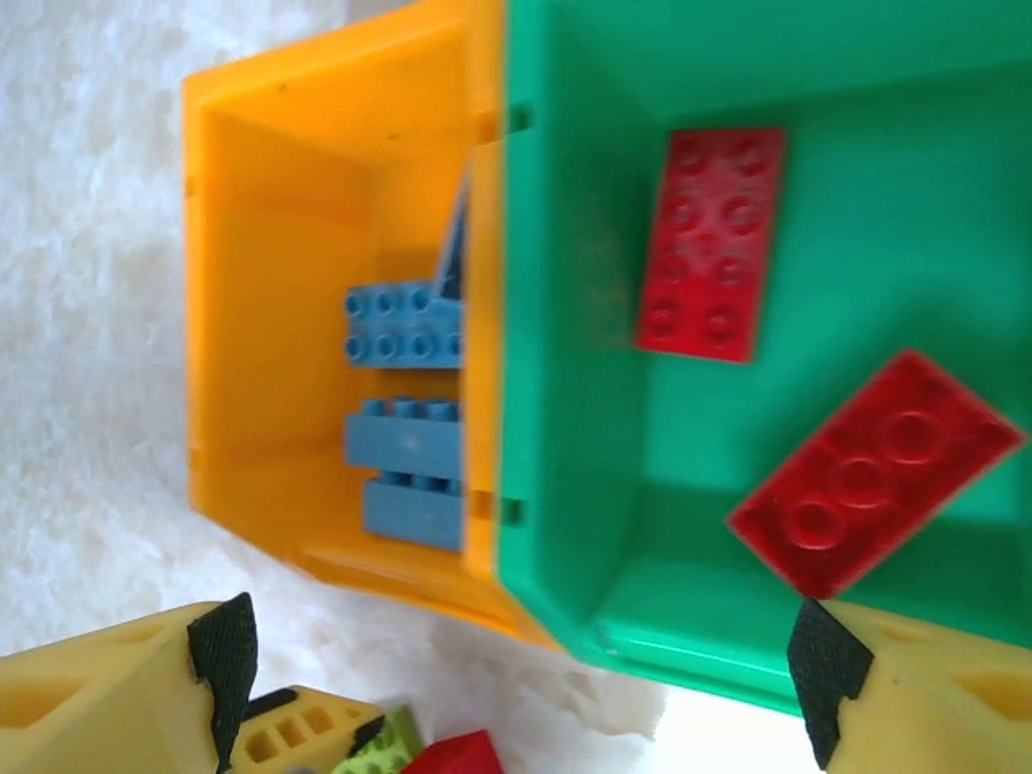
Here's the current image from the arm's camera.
Query: If this photo were printed as a transparency, would the longer red lego at (915, 434) appear on the right or left when viewed face-up?
Result: Right.
Query: If this photo were cropped to just its right half, would most of the small red lego at (721, 176) survive the crop?
Result: Yes.
Query: In image coordinates where y increases downward, which object has the bigger y value: the small red lego at (721, 176) or the blue brick at (416, 439)?
Result: The blue brick.
